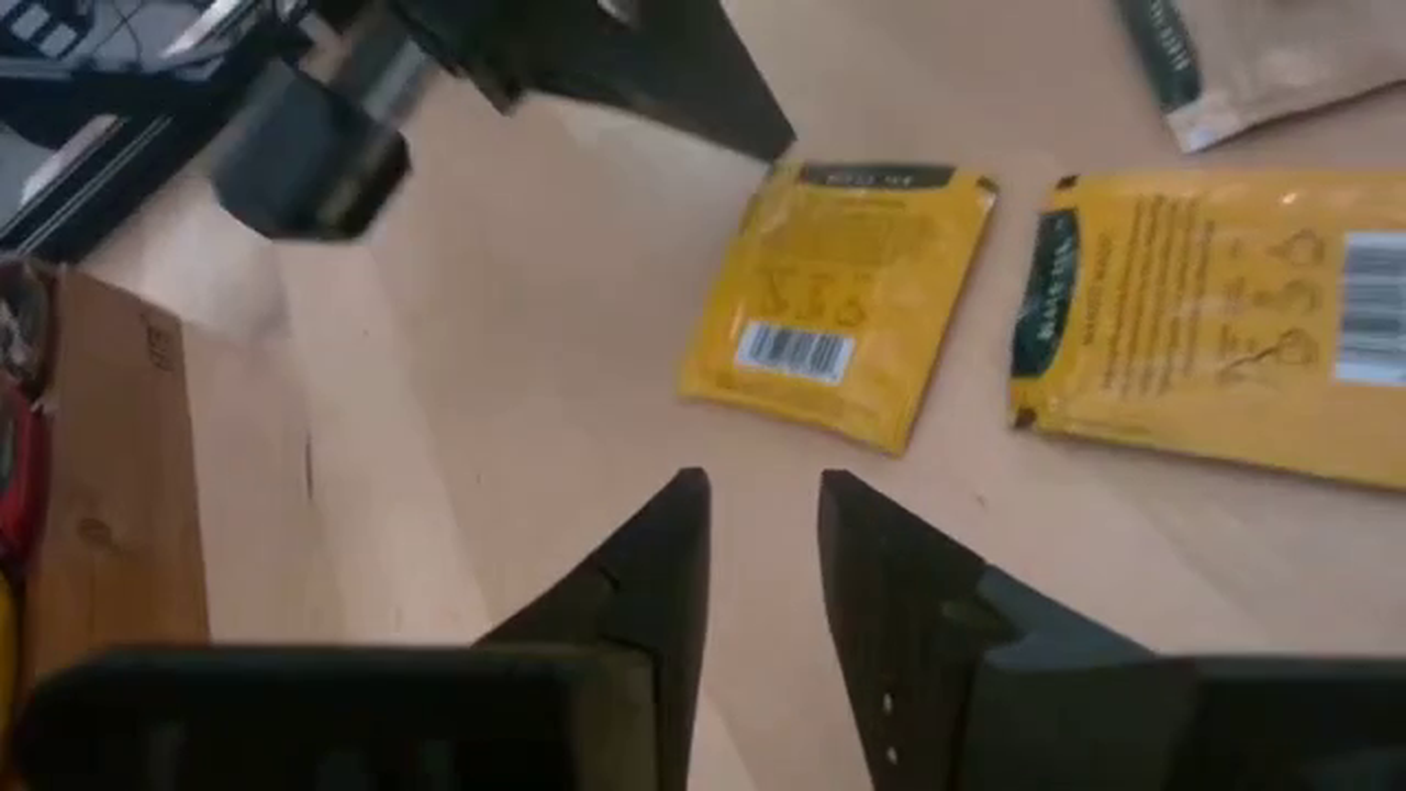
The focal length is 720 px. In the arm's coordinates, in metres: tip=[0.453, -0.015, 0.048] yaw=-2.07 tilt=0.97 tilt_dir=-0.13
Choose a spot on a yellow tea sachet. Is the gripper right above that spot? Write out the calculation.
Yellow tea sachet: pixel (818, 339)
Going straight down, the gripper lands at: (866, 593)
Gap right in the image ≈ -0.004 m
Gap up in the image ≈ 0.062 m
Image right, in the arm's axes = (cos(yaw), sin(yaw)) = (cos(-2.07), sin(-2.07)) = (-0.479, -0.878)
Image up, in the arm's axes = (-sin(yaw), cos(yaw)) = (0.878, -0.479)
Move = gap right × image right + gap up × image up = -0.004 × (-0.479, -0.878) + 0.062 × (0.878, -0.479) = (0.056, -0.026) m
Goal = tip + move = (0.453, -0.015) + (0.056, -0.026) = (0.509, -0.041) m
Length of the move = √(0.056² + (-0.026)²) = 0.062 m
Lined up (within 0.02 m)? 0.062 ≥ 0.02, so no
